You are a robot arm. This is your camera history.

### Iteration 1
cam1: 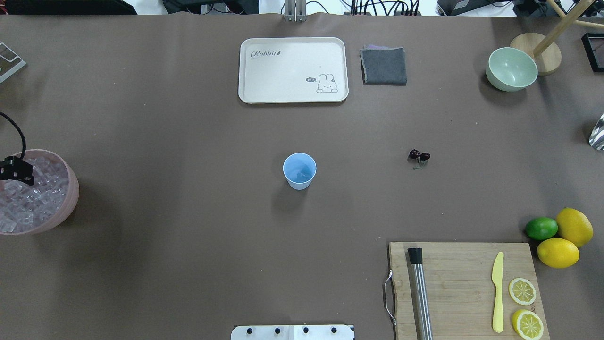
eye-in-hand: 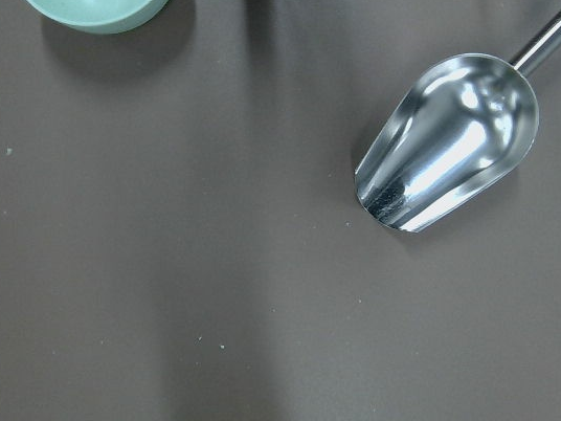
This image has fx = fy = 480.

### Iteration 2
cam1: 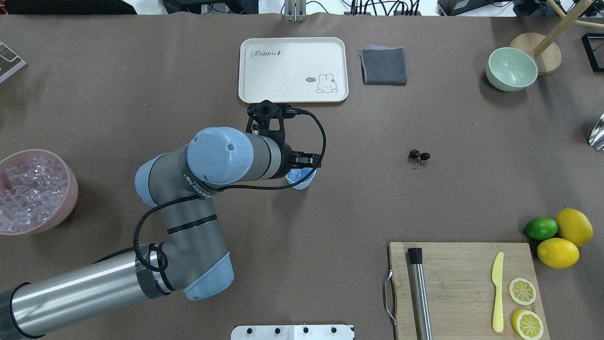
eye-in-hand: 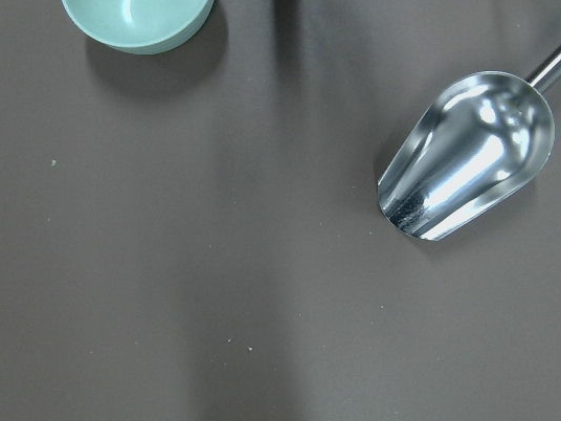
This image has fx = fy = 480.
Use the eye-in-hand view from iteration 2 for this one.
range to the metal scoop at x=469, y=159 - 39.0 centimetres
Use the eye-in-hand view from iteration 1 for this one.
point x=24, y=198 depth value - 41.4 centimetres
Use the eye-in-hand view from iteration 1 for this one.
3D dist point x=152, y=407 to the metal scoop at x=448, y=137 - 32.0 centimetres
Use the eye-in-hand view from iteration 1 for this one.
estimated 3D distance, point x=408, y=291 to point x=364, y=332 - 4.8 centimetres
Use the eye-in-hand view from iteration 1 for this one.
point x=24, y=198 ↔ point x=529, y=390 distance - 44.2 centimetres
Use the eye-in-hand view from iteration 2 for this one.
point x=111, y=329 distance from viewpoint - 42.8 centimetres
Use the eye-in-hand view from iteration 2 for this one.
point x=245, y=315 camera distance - 41.8 centimetres
